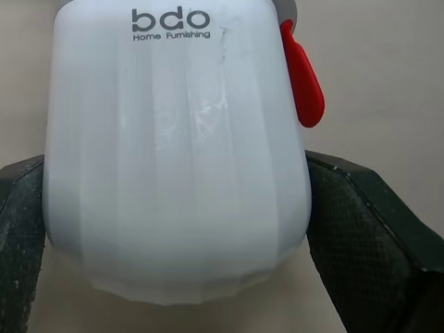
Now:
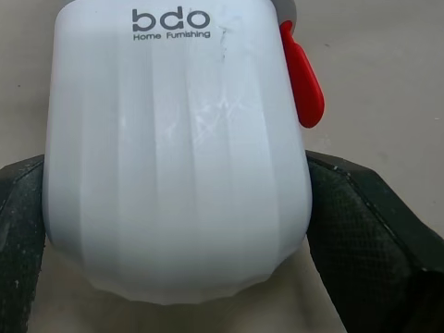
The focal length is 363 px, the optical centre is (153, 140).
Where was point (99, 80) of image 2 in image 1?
moved
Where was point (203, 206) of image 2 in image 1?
moved
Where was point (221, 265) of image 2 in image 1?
moved
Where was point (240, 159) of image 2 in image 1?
moved
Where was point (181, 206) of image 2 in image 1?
moved
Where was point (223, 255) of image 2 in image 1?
moved
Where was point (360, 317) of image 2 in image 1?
on the gripper
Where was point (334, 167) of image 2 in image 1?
on the gripper
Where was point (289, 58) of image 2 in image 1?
on the gripper
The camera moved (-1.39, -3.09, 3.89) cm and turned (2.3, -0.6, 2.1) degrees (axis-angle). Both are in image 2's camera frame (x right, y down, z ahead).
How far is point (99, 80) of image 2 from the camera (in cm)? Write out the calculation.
In image 1: it moved, so can't triangulate
Depth ≈ 8.3 cm
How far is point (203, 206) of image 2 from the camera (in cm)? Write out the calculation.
In image 1: it moved, so can't triangulate
Depth ≈ 7.0 cm
